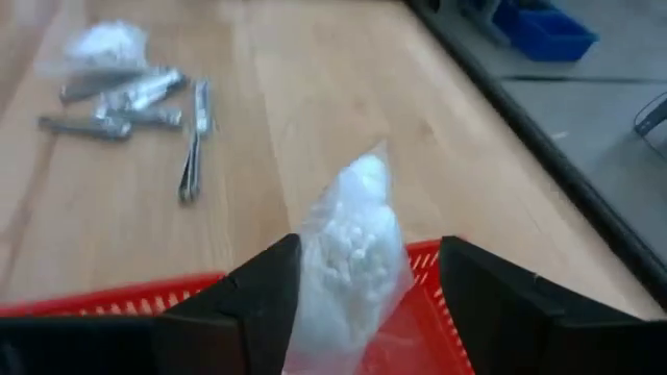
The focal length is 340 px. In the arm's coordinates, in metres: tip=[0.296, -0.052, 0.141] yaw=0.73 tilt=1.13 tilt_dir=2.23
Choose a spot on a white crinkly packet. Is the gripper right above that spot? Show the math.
White crinkly packet: at (349, 260)
Where the gripper would land: (356, 276)
Offset right in the image ≈ -0.003 m
Offset up in the image ≈ 0.004 m
Image right, in the arm's axes = (cos(yaw), sin(yaw)) = (cos(0.73), sin(0.73)) = (0.745, 0.667)
Image up, in the arm's axes = (-sin(yaw), cos(yaw)) = (-0.667, 0.745)
Move = offset right × image right + offset up × image up = -0.003 × (0.745, 0.667) + 0.004 × (-0.667, 0.745) = (-0.005, 0.001) m
New position = tip + move = (0.296, -0.052) + (-0.005, 0.001) = (0.291, -0.051) m
Length of the move = √((-0.005)² + 0.001²) = 0.005 m
Lined up (within 0.02 m)? 0.005 < 0.02, so yes
